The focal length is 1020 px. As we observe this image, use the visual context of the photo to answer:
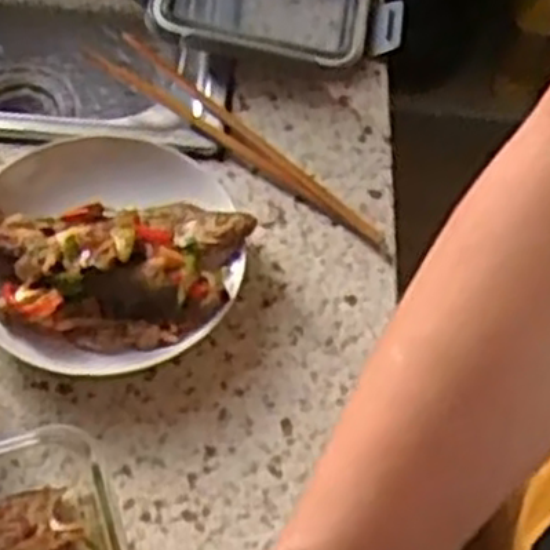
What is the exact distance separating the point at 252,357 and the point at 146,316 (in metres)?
0.07

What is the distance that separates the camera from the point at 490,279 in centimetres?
34.8

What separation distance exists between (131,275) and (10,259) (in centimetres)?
7.6

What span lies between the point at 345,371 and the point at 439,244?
0.790ft

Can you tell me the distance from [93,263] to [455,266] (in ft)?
0.86

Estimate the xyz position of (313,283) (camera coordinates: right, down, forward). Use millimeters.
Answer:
(22, 4, 621)

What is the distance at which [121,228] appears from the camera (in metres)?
0.58

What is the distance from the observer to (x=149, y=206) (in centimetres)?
61.2

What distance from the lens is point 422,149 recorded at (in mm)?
1691

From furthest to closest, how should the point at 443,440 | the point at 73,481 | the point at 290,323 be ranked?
the point at 290,323, the point at 73,481, the point at 443,440

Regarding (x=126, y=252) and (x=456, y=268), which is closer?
(x=456, y=268)

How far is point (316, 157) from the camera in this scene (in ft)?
2.21

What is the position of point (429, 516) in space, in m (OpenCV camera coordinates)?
(0.050, 0.079, 0.353)

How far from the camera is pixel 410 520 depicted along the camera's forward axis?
349 millimetres

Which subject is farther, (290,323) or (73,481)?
(290,323)

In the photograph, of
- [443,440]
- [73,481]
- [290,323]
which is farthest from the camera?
[290,323]

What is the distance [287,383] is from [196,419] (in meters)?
0.06

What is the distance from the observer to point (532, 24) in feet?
5.16

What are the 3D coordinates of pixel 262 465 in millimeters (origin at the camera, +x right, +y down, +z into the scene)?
(-8, 101, 557)

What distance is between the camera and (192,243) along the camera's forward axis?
0.59 meters

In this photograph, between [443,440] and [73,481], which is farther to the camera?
[73,481]

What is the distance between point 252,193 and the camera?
25.65 inches

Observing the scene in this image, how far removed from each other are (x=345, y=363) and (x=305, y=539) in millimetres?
256
